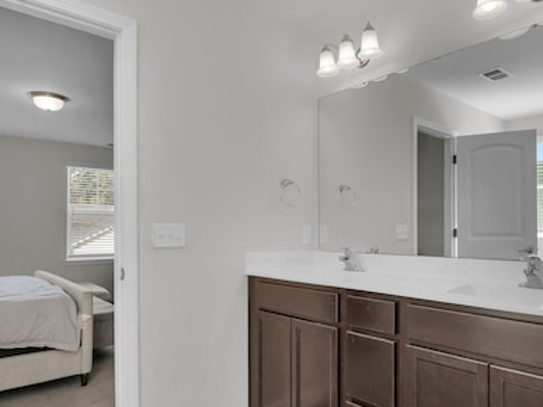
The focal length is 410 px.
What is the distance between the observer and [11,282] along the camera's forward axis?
4.09 m

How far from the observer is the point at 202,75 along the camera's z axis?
231 centimetres

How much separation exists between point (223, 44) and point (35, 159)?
4.66m

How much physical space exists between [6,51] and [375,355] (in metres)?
3.30

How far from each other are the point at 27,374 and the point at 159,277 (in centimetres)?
171

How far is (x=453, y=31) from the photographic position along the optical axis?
202cm

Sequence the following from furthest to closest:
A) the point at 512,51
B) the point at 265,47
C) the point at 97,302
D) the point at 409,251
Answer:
1. the point at 97,302
2. the point at 265,47
3. the point at 409,251
4. the point at 512,51

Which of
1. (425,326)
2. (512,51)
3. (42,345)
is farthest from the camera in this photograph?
(42,345)

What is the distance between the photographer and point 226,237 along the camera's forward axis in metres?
2.34

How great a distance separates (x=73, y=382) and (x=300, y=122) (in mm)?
2654

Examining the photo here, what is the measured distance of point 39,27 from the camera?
2.87 m

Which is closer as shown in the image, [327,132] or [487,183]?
[487,183]

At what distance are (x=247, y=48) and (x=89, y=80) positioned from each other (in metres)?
1.91

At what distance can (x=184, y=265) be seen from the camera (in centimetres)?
218

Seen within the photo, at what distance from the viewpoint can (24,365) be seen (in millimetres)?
3010

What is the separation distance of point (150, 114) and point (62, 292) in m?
2.08

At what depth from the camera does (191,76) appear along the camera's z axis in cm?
227

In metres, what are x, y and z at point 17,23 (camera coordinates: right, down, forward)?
(-1.55, -1.10, 2.82)

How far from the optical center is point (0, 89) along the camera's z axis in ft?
13.5

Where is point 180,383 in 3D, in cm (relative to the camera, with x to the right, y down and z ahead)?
(-46, 94, 213)

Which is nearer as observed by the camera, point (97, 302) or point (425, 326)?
point (425, 326)

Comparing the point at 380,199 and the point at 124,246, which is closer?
the point at 124,246

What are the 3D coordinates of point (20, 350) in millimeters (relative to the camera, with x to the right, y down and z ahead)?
(-1762, 1053, 3058)
